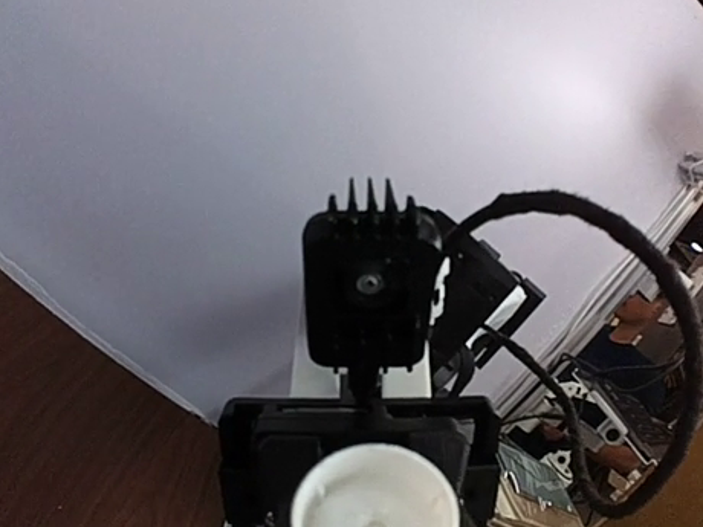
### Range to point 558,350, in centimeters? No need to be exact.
It's about 71 centimeters away.

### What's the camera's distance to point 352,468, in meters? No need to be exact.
Somewhere near 0.07 meters.

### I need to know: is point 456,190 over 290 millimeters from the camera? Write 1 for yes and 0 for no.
1

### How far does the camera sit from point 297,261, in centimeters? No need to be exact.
Its depth is about 69 centimeters.

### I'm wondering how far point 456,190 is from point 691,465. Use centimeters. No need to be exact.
Best guess: 248 centimeters.

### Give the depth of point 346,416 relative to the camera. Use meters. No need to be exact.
Its depth is about 0.17 meters.

